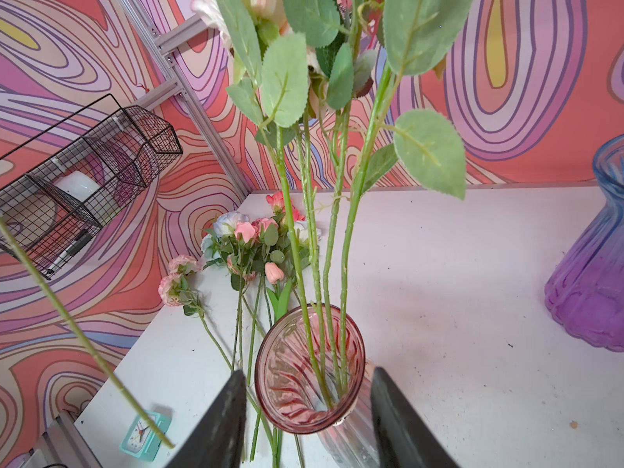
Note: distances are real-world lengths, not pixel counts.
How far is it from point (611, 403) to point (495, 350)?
0.343ft

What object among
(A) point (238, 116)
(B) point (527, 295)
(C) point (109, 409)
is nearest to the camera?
(B) point (527, 295)

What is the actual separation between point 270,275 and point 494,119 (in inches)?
20.27

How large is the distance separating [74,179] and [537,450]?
0.774 meters

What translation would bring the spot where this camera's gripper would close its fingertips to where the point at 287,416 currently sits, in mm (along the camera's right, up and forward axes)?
(-15, -84, 111)

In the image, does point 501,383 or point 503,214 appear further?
point 503,214

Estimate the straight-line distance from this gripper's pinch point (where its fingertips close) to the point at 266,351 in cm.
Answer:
16.0

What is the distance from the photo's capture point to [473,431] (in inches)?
12.49

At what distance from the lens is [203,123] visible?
0.806 metres

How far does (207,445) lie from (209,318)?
59.1 centimetres

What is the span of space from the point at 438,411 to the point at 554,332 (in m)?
0.182

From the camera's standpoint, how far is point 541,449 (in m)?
0.289

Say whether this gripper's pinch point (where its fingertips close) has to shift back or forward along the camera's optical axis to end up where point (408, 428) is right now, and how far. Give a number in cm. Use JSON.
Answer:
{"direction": "back", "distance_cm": 2.8}

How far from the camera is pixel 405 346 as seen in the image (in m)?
0.406

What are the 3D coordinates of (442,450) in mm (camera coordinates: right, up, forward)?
(30, -47, 61)

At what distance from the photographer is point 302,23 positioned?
0.524 feet

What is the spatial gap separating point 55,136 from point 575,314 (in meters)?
0.926

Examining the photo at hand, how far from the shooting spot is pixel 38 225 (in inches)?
20.56

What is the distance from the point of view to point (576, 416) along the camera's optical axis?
0.974 ft

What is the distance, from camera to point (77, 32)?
559 millimetres

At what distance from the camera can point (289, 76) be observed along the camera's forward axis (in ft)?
0.462

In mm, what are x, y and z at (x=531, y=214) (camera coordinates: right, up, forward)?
(389, 32, 477)

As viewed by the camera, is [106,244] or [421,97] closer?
[421,97]

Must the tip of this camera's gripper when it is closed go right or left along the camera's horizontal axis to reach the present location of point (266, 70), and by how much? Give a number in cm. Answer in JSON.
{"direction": "left", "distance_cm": 2.2}

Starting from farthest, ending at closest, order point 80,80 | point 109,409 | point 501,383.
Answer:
point 80,80, point 109,409, point 501,383

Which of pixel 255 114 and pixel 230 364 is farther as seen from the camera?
pixel 230 364

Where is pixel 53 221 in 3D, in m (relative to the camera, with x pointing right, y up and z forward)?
(-0.553, 0.025, 0.540)
